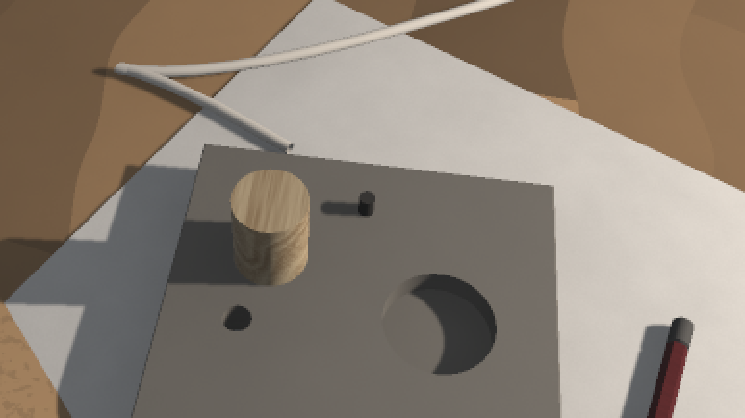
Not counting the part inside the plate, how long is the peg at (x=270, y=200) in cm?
Roughly 3 centimetres
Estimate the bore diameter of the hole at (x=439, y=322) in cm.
Roughly 4 centimetres
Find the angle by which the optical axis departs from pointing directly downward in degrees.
Roughly 37°
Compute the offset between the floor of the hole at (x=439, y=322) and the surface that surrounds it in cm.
Roughly 1 centimetre
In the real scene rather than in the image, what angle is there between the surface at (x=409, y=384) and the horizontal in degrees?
Roughly 0°
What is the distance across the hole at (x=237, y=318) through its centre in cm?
Roughly 1 centimetre
